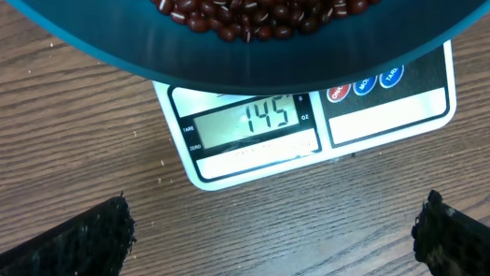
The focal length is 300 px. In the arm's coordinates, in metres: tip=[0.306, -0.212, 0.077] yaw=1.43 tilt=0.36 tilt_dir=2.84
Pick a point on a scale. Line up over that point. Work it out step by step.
Scale: pixel (247, 137)
Going straight down, the gripper lands at: (271, 158)
Error right in the picture ≈ -0.013 m
Error up in the picture ≈ 0.011 m
Picture right, in the arm's axes = (cos(yaw), sin(yaw)) = (cos(1.43), sin(1.43)) = (0.140, 0.990)
Picture up, in the arm's axes = (-sin(yaw), cos(yaw)) = (-0.990, 0.140)
Move = error right · picture right + error up · picture up = -0.013 · (0.140, 0.990) + 0.011 · (-0.990, 0.140) = (-0.013, -0.011) m
New position = tip + move = (0.306, -0.212) + (-0.013, -0.011) = (0.293, -0.223) m
Distance to move = √((-0.013)² + (-0.011)²) = 0.017 m
Lined up before the move (within 0.02 m)? 0.017 < 0.02, so yes
